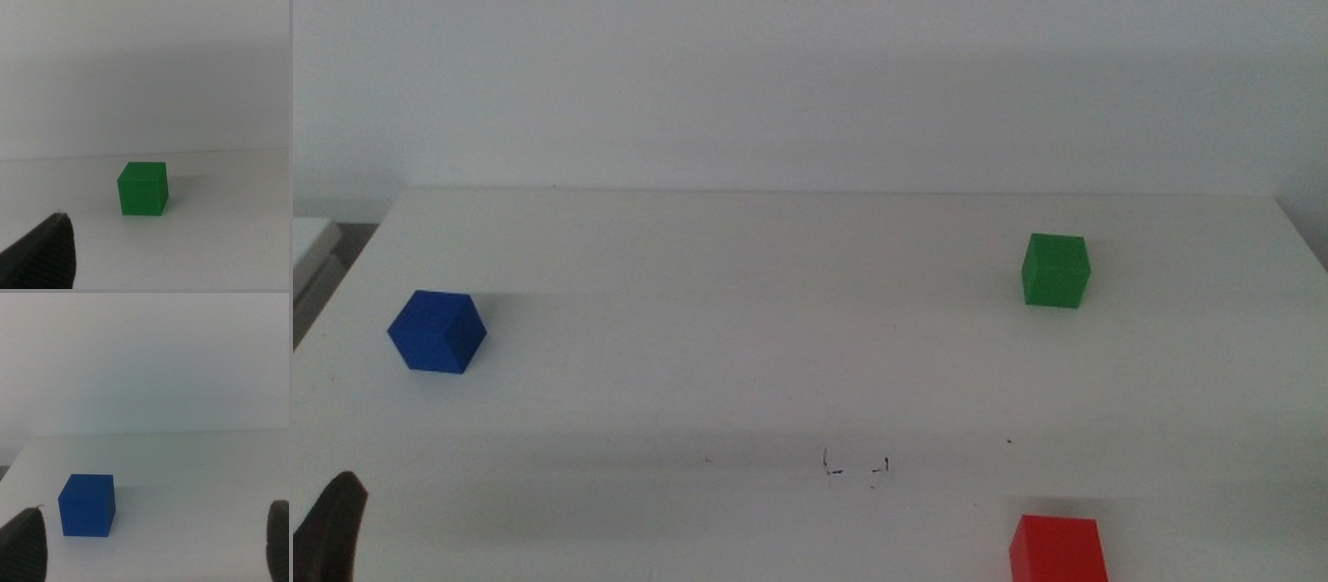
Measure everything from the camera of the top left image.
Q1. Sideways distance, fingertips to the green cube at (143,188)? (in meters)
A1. Close to 0.042 m left.

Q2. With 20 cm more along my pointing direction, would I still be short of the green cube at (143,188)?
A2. yes

